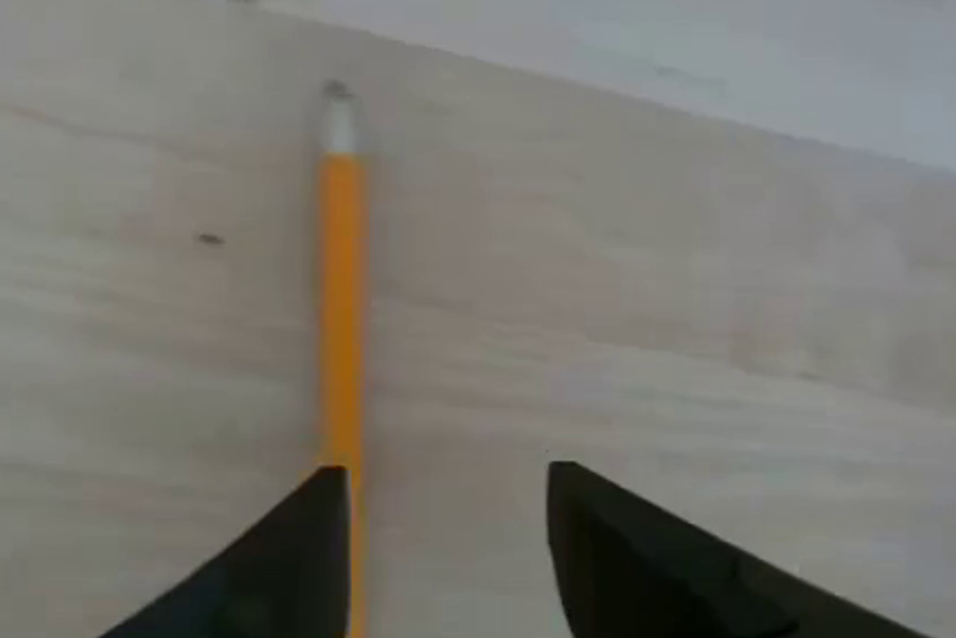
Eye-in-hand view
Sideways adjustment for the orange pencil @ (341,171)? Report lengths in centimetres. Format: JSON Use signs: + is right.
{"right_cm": -1.7}
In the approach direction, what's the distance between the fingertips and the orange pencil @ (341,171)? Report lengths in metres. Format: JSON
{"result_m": 0.044}
